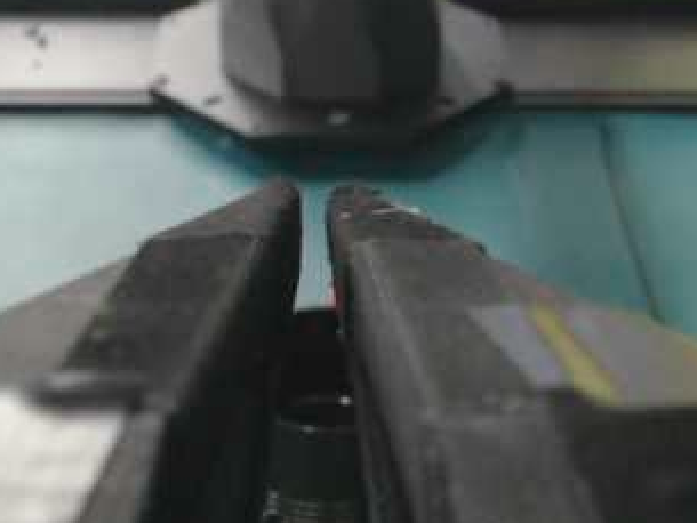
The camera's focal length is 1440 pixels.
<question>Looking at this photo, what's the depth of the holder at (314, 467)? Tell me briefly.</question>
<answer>Estimated at 48.7 centimeters.</answer>
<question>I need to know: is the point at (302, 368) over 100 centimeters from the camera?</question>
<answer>no</answer>
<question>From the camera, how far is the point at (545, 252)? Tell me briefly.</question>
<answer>Approximately 69.2 centimeters.</answer>
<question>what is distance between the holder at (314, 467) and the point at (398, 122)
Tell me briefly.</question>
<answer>I'd say 32.5 centimeters.</answer>
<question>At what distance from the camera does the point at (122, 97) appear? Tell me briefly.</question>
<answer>That's 82.3 centimeters.</answer>
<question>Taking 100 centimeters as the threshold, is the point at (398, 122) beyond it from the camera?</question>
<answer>no</answer>
